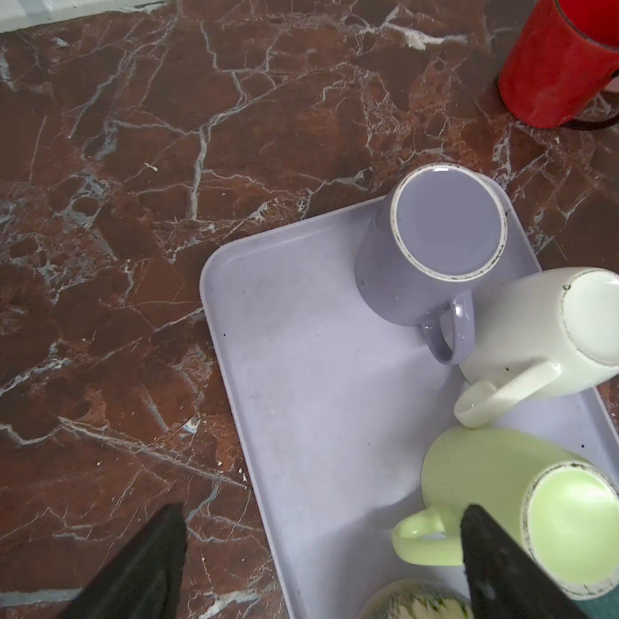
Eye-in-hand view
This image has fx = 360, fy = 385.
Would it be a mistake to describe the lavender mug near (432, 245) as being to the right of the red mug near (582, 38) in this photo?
Yes.
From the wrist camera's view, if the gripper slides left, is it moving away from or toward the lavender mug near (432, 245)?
Away from.
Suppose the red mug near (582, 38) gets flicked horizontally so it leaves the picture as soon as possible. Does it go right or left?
Right.
